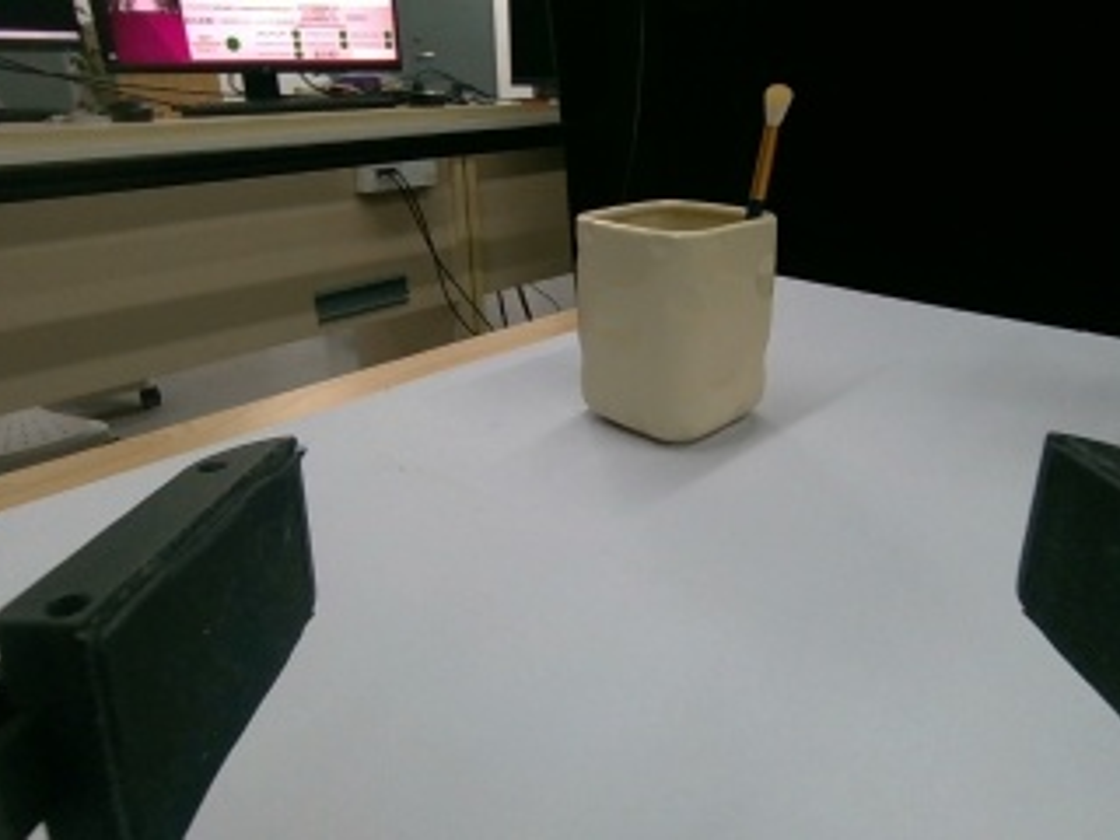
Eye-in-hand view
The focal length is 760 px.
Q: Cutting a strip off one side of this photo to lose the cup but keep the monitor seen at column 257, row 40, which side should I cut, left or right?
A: Right.
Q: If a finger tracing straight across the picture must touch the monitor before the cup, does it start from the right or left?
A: Left.
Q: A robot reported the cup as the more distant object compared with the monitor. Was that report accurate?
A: No.
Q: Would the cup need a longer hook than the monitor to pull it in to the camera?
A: No.
